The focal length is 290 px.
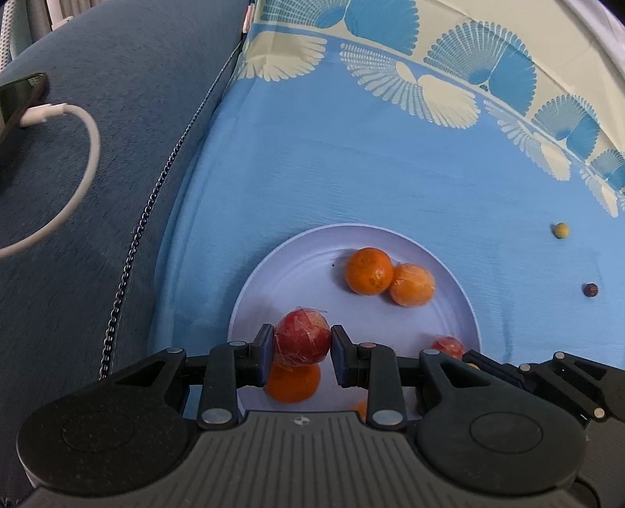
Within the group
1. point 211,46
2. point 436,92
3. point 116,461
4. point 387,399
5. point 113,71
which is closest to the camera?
point 116,461

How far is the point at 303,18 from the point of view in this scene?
0.347m

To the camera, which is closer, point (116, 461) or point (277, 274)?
point (116, 461)

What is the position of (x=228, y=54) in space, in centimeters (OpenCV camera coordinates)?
(-10.1, -27.7, 30.7)

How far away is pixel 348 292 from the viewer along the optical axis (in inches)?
8.97

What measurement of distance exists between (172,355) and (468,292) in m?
0.265

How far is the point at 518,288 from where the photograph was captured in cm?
26.5

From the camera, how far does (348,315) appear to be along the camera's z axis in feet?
0.723

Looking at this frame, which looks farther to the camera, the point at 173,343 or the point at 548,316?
the point at 548,316

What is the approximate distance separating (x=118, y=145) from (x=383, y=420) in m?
0.188

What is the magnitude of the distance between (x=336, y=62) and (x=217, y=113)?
0.242 m

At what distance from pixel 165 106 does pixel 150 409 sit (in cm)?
21.7

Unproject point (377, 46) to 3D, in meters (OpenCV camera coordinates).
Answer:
(0.126, -0.369, 0.389)

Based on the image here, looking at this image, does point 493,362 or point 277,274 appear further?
point 277,274

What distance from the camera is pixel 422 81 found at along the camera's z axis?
0.413m

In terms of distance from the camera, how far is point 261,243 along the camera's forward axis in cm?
23.7

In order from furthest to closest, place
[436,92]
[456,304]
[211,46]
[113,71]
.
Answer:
[436,92] → [211,46] → [456,304] → [113,71]

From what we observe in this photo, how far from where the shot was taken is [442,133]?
36.2 centimetres

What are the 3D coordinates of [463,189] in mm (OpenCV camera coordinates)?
(199, -89, 317)

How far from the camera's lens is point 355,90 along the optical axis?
37.2 centimetres

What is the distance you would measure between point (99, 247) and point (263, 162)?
0.611 feet

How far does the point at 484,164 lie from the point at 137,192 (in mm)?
432

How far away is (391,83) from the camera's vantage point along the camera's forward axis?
0.394 metres
